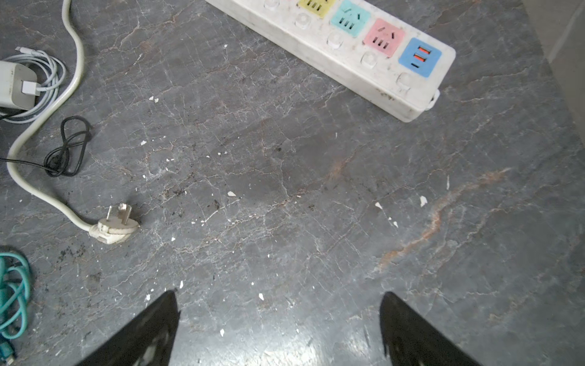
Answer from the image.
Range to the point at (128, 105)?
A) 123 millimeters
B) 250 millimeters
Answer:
B
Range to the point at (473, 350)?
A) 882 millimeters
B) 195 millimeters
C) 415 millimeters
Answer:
B
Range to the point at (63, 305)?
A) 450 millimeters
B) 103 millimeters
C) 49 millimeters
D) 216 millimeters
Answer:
D
